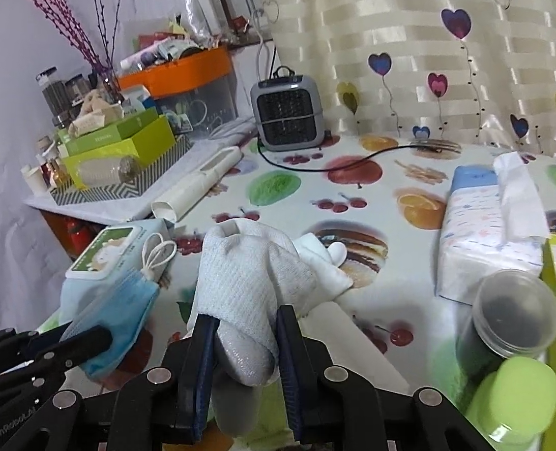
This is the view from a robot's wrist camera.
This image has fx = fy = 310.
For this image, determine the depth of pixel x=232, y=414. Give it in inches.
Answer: Approx. 4.0 in
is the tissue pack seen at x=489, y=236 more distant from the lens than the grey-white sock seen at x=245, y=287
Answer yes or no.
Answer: Yes
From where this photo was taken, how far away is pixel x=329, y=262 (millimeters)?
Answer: Approx. 269 mm
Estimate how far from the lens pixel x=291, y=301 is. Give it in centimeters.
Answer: Approx. 12.9 cm
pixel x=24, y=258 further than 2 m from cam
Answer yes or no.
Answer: No
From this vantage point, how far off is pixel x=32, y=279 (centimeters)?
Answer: Approx. 88.2 cm
